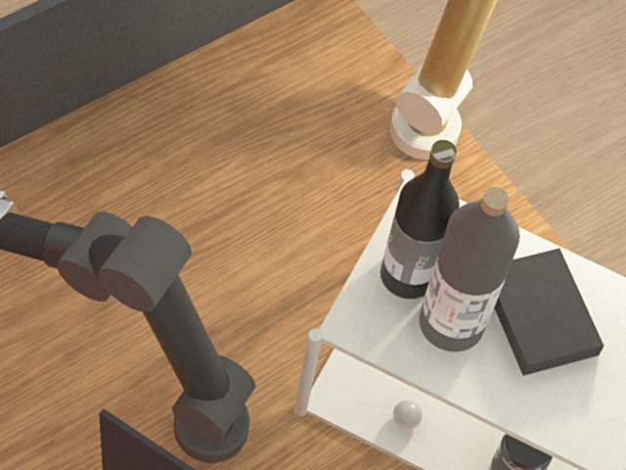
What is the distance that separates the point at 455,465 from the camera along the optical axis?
89.33 inches

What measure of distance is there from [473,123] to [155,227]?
1.480m

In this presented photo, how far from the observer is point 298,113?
256.5 centimetres

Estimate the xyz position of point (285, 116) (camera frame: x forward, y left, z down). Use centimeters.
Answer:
(255.9, 4.4, -18.9)

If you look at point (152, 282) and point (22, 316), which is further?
point (22, 316)

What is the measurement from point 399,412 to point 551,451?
0.927ft

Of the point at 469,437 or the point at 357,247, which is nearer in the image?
the point at 469,437

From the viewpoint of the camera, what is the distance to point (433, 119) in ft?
8.028

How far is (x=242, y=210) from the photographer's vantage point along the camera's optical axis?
2464mm

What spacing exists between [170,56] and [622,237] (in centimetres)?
110.0

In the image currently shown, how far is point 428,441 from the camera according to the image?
228.4 cm

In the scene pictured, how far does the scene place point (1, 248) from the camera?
2.148 metres

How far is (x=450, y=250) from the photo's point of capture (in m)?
1.924

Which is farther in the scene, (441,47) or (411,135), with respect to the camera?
(411,135)

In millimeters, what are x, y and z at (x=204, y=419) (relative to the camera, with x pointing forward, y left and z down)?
(2142, 144, 245)

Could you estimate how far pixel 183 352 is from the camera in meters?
2.061

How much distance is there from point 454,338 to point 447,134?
541 millimetres

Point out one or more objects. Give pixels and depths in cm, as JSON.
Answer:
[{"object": "ball", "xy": [407, 414], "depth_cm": 225.7}, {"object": "bottle", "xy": [420, 225], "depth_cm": 197.9}]
